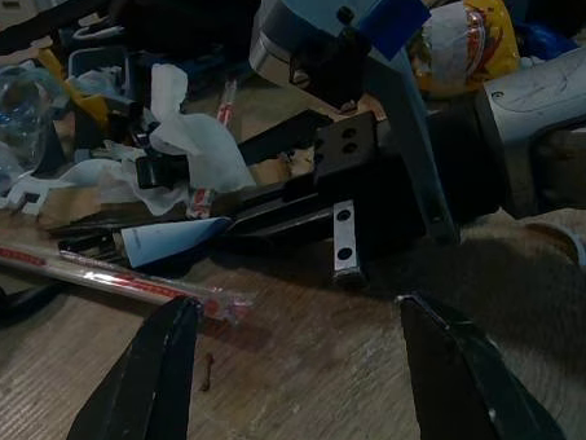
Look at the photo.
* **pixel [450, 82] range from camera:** 380 millimetres
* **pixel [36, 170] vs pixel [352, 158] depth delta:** 118 millimetres
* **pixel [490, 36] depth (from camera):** 368 millimetres
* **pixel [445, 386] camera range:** 88 millimetres
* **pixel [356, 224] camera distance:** 237 millimetres
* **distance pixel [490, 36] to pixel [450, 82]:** 37 millimetres
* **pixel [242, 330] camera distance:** 233 millimetres
